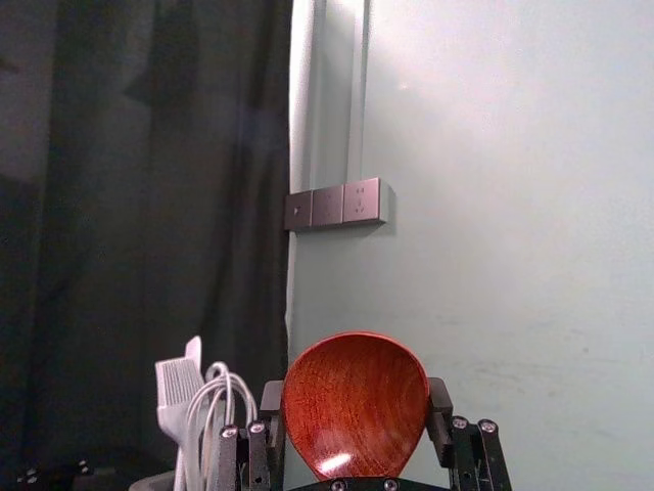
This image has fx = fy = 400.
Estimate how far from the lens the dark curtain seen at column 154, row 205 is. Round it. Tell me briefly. Roughly 0.82 meters from the viewpoint.
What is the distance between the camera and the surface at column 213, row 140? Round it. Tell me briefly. About 0.91 meters from the camera.
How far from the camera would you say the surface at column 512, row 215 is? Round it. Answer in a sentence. It's 0.68 meters away.
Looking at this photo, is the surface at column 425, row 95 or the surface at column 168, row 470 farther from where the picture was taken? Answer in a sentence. That would be the surface at column 425, row 95.
